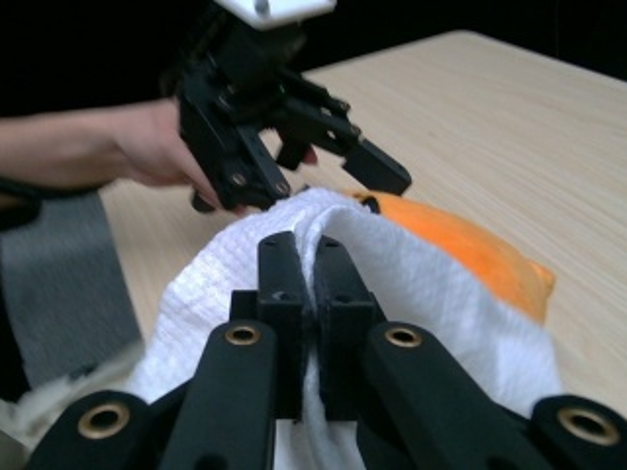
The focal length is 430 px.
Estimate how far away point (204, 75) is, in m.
0.228
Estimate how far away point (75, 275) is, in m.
1.349
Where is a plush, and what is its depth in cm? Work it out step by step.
Location: (518, 279)
Opposite edges: (378, 192), (547, 298)
Size in pixels = √((547 - 378)² + (298 - 192)²) = 199 px
Real size ≈ 10.0 cm
Depth = focal length × real size / size in pixels = 430 × 10.0 / 199 = 21.6 cm
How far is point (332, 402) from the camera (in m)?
0.078
